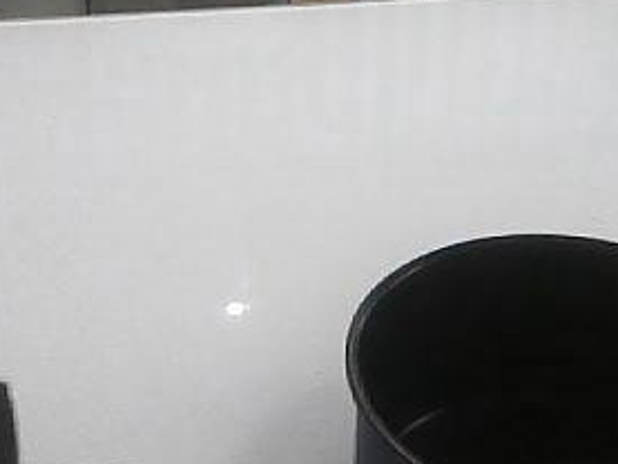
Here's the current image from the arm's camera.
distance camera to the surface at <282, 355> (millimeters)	526
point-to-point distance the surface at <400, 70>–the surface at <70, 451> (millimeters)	437
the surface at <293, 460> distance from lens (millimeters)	465
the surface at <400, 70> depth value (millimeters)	814
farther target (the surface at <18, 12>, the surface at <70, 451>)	surface at <18, 12>
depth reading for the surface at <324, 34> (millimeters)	870
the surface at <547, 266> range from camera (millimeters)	447
